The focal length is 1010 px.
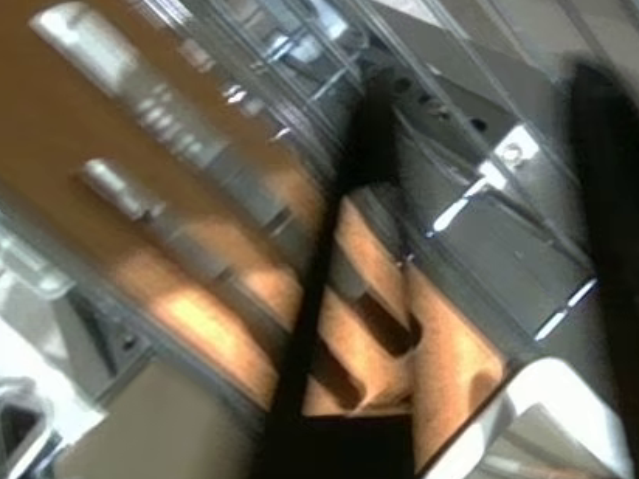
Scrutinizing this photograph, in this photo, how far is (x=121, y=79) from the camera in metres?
0.187

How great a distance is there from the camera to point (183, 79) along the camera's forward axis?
0.627 feet

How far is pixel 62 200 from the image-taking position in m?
0.192

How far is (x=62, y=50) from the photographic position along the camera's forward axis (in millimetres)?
182

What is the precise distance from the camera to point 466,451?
24.8cm

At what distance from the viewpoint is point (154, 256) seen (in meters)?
0.202

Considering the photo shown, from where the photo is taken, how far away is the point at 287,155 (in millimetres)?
208

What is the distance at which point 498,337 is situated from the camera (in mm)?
238

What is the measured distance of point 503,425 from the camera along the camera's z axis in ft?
0.810

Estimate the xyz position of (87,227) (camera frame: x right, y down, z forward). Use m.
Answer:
(-0.043, -0.003, 0.195)
